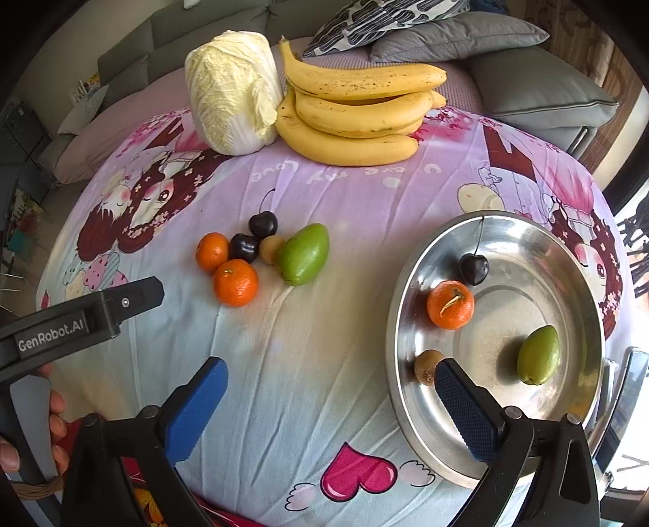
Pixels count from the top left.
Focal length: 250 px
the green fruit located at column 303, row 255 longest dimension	2.0 inches
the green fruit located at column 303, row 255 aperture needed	1.4 inches
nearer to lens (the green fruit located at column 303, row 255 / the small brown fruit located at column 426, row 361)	The small brown fruit
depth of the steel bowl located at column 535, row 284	7.4 inches
